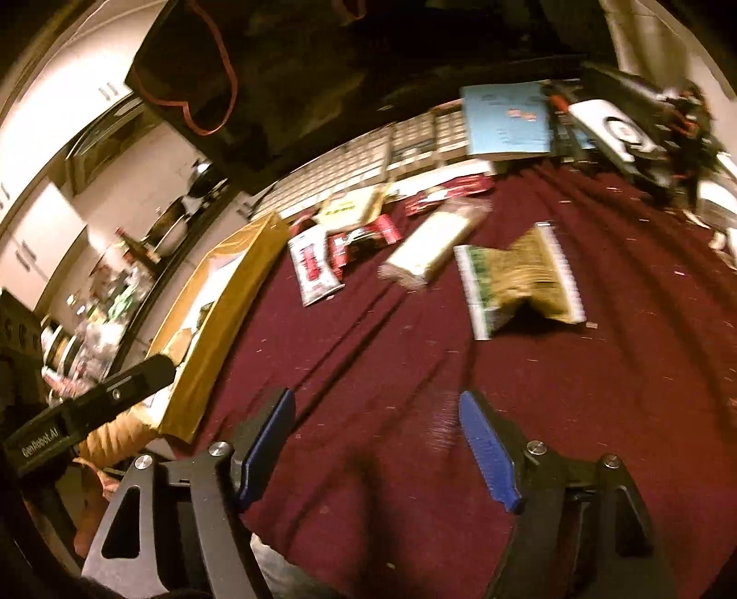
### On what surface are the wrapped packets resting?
A dark red cloth

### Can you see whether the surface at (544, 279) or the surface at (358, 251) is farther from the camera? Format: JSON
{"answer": "surface at (358, 251)"}

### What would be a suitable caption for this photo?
Robotic gripper facing assorted wrapped packets

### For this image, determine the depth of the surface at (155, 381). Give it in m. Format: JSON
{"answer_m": 0.116}

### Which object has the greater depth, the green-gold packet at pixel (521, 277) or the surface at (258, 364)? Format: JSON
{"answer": "surface at (258, 364)"}

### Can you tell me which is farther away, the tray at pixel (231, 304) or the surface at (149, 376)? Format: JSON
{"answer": "tray at pixel (231, 304)"}

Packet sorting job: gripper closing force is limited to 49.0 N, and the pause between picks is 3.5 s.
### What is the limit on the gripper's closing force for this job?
49.0 N

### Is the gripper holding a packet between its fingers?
No, the space between the gripper's fingers is empty.

